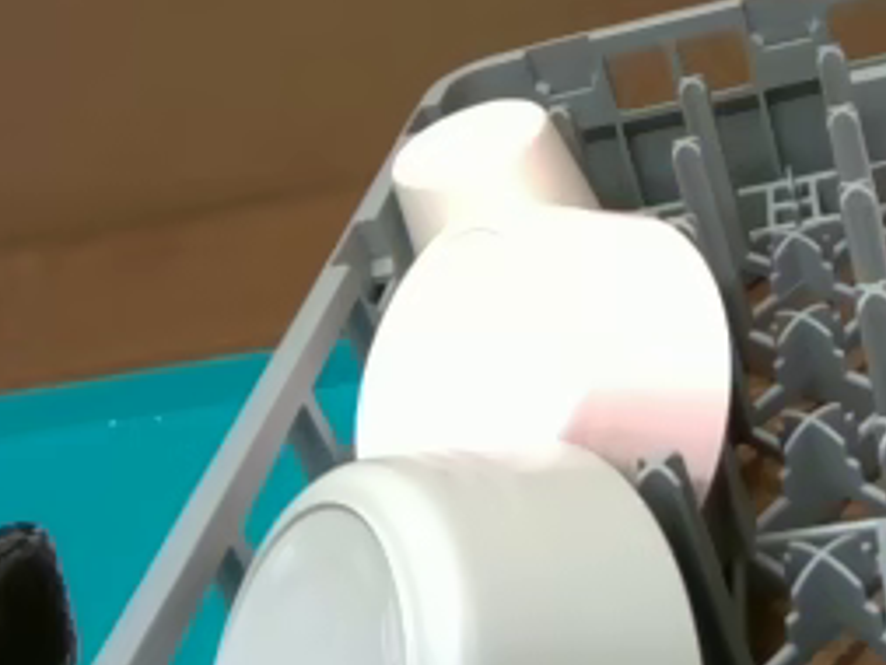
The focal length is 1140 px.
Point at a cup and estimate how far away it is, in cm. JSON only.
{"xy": [488, 162], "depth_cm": 36.4}
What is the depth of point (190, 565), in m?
0.250
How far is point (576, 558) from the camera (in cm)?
20.3
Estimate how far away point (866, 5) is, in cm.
48.8
